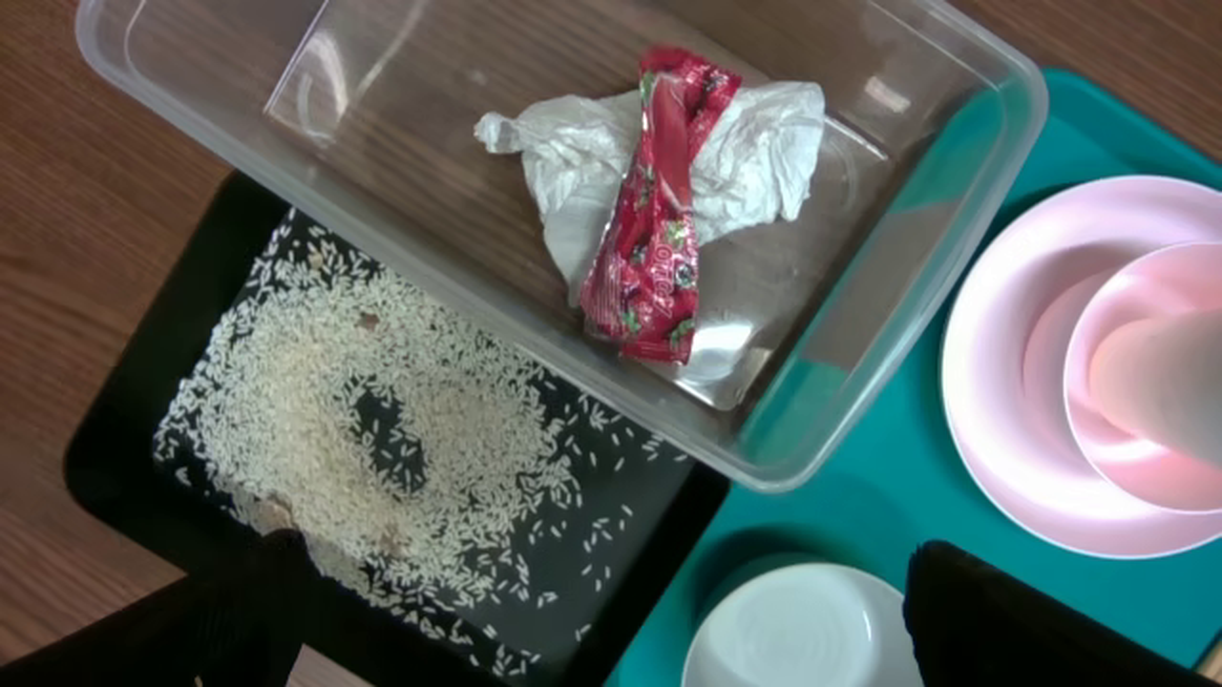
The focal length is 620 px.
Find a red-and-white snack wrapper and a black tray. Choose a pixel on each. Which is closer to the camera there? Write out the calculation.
Red-and-white snack wrapper: at (638, 289), depth ≈ 26.8 cm
Black tray: at (125, 489), depth ≈ 31.3 cm
Depths: 26.8 < 31.3
Closer to the camera: red-and-white snack wrapper
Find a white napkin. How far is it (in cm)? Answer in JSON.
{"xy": [575, 134], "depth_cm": 26.1}
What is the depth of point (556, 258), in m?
0.29
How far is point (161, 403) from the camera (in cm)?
31.4
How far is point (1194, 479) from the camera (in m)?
0.30
